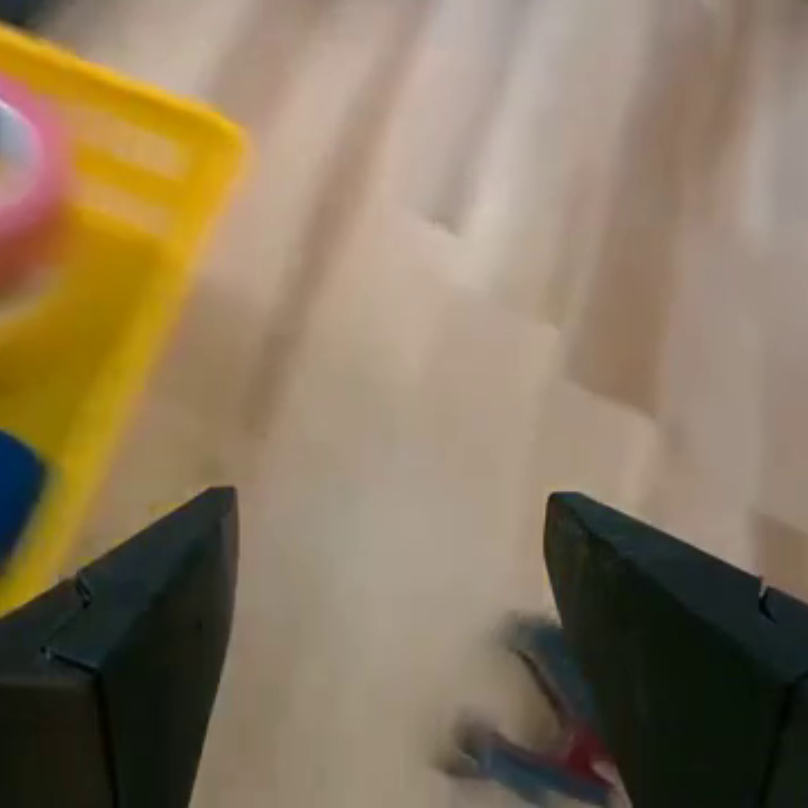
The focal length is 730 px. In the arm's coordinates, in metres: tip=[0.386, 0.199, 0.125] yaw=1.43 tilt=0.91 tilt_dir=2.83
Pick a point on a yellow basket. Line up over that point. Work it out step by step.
Yellow basket: at (129, 205)
Where the gripper would land: (286, 679)
Gap right in the image ≈ -0.061 m
Gap up in the image ≈ 0.134 m
Image right, in the arm's axes = (cos(yaw), sin(yaw)) = (cos(1.43), sin(1.43)) = (0.140, 0.990)
Image up, in the arm's axes = (-sin(yaw), cos(yaw)) = (-0.990, 0.140)
Move = gap right × image right + gap up × image up = -0.061 × (0.140, 0.990) + 0.134 × (-0.990, 0.140) = (-0.141, -0.042) m
New position = tip + move = (0.386, 0.199) + (-0.141, -0.042) = (0.245, 0.157) m
Length of the move = √((-0.141)² + (-0.042)²) = 0.147 m
Lined up before moving (within 0.02 m)? 0.147 ≥ 0.02, so no
